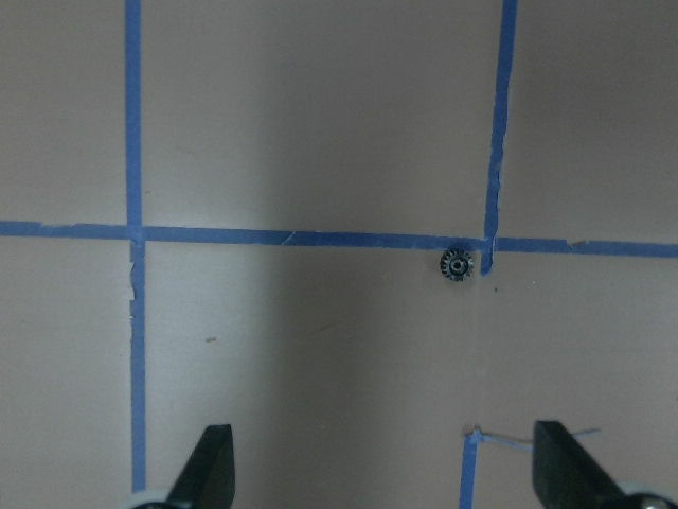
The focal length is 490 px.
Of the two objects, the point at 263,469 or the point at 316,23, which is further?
the point at 263,469

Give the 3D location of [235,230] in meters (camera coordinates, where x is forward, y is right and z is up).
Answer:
(0.362, -0.078, 0.019)

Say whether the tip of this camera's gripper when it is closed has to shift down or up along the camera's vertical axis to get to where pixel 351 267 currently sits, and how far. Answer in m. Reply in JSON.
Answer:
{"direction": "up", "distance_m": 0.049}

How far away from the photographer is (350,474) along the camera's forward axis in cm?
39.0

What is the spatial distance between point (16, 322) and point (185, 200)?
157 millimetres

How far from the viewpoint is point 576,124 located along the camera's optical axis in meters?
0.363

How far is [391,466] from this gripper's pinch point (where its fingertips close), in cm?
25.5

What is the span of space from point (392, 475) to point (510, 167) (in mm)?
257

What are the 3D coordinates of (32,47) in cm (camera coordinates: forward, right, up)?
(34.4, -21.8, 14.7)

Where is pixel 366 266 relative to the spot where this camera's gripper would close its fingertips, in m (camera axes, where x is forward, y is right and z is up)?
(0.210, 0.006, 0.050)

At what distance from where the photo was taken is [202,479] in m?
0.116

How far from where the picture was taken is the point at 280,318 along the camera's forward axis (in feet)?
1.220

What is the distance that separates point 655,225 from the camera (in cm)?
37.3

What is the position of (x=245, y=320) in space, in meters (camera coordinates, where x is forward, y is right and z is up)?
(0.371, -0.073, -0.048)

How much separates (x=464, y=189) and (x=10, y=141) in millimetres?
331

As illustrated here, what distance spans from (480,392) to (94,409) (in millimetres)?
297

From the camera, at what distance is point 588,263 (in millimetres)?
375

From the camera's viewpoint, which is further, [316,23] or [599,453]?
[599,453]

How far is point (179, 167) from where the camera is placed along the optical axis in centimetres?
35.6

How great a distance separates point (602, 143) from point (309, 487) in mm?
346

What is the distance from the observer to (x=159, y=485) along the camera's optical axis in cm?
38.4

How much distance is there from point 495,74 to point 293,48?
14.6 centimetres

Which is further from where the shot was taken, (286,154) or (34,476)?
(34,476)

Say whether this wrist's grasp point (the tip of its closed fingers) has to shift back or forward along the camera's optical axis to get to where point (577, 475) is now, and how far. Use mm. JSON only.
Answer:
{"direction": "back", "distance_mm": 42}

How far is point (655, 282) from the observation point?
1.240ft
